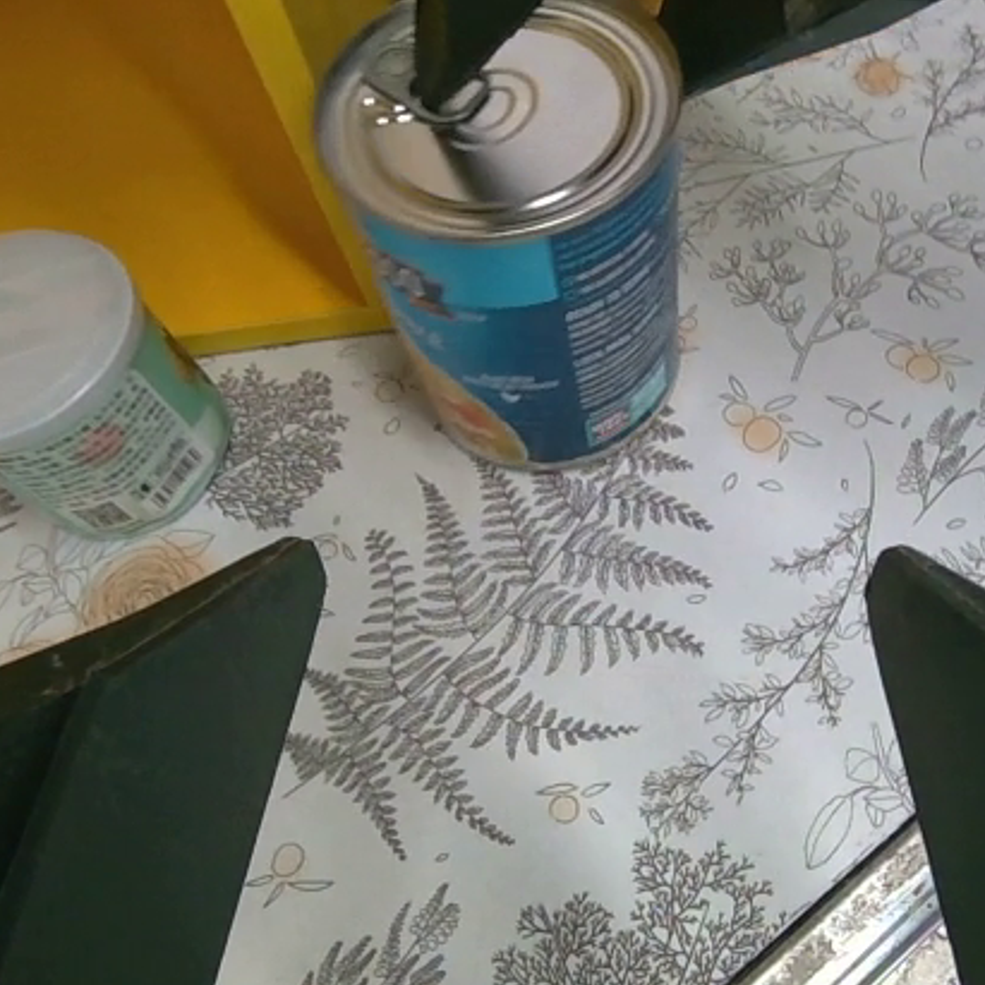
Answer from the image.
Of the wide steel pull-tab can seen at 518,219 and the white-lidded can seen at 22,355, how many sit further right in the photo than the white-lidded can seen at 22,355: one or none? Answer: One.
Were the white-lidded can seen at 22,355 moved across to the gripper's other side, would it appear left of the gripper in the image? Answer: No.
